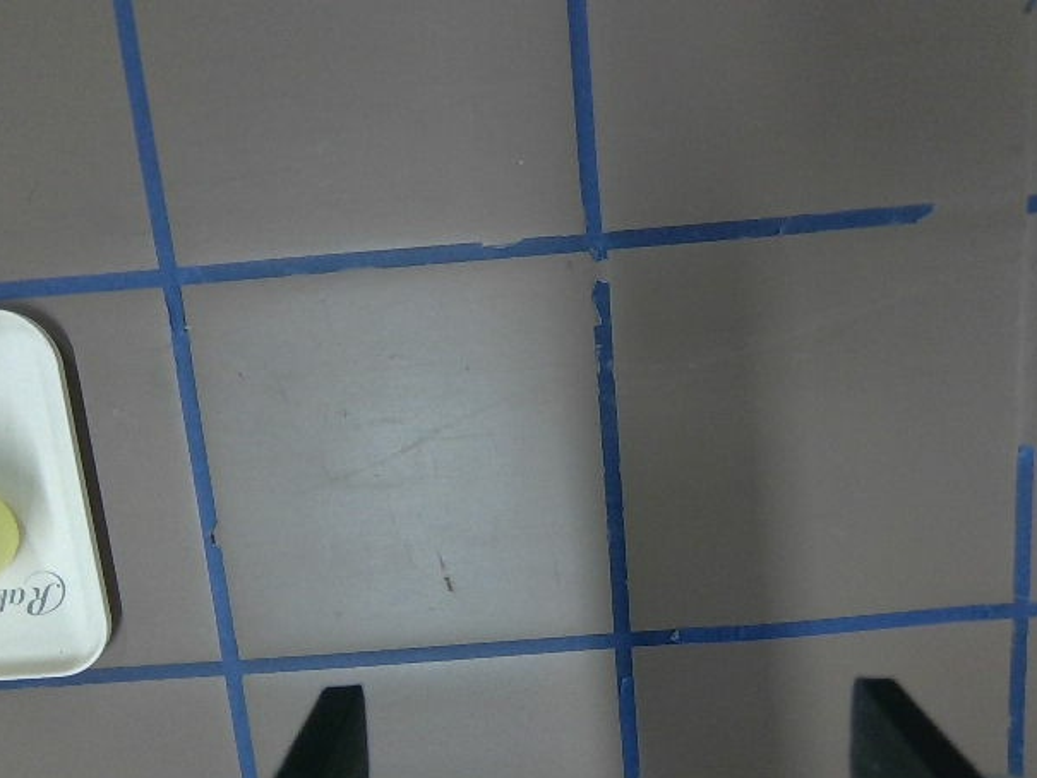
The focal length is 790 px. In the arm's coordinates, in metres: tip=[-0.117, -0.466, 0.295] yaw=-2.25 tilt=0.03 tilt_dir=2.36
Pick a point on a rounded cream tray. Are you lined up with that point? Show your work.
Rounded cream tray: pixel (50, 430)
Spot straight below the gripper: (569, 437)
Gap right in the picture ≈ -0.301 m
Gap up in the picture ≈ 0.009 m
Picture right, in the arm's axes = (cos(yaw), sin(yaw)) = (cos(-2.25), sin(-2.25)) = (-0.628, -0.778)
Picture up, in the arm's axes = (-sin(yaw), cos(yaw)) = (0.778, -0.628)
Move = gap right × picture right + gap up × picture up = -0.301 × (-0.628, -0.778) + 0.009 × (0.778, -0.628) = (0.196, 0.229) m
Goal = tip + move = (-0.117, -0.466) + (0.196, 0.229) = (0.079, -0.237) m
Length of the move = √(0.196² + 0.229²) = 0.301 m
Lined up (within 0.02 m)? 0.301 ≥ 0.02, so no
